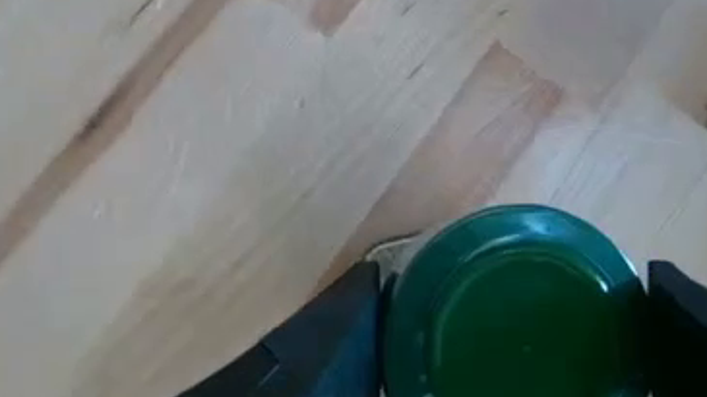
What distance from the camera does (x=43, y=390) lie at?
20.1 cm

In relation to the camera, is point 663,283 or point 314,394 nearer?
point 314,394

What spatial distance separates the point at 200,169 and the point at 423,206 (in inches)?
2.80

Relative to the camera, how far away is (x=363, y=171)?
206 mm

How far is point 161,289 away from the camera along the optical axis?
204mm

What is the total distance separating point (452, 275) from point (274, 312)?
0.394 feet

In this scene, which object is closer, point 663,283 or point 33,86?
point 663,283

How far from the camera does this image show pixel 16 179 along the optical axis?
20.7 cm

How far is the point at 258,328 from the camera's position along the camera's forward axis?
20.2cm

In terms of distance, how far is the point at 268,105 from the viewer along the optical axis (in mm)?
208

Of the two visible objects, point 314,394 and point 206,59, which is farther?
point 206,59

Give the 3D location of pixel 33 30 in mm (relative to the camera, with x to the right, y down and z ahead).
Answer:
(-98, -53, 211)

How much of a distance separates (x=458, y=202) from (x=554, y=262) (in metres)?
0.116

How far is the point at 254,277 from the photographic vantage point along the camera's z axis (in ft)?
0.668

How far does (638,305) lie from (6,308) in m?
0.183

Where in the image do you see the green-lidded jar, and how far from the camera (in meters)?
(514, 339), 0.090 meters

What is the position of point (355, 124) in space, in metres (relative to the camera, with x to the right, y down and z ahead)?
(0.001, -0.024, 0.208)

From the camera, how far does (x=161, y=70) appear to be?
0.687ft
